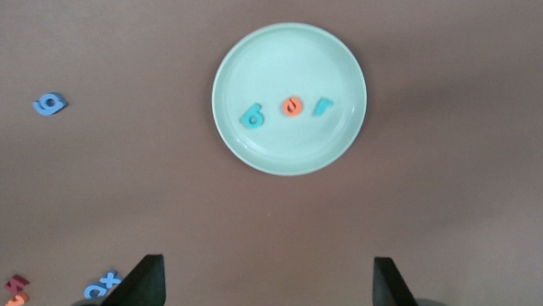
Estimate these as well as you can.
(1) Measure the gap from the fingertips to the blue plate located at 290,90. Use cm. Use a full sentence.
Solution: Distance from the claw tips to the blue plate located at 290,90 is estimated at 33.1 centimeters.
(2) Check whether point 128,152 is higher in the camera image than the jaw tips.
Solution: Yes.
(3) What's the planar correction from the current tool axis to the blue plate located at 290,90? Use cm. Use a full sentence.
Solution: The alignment correction needed for the blue plate located at 290,90 in the gripper frame is 0.6 centimeters to the right and 8.3 centimeters up.
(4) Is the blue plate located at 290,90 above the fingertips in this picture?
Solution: Yes.
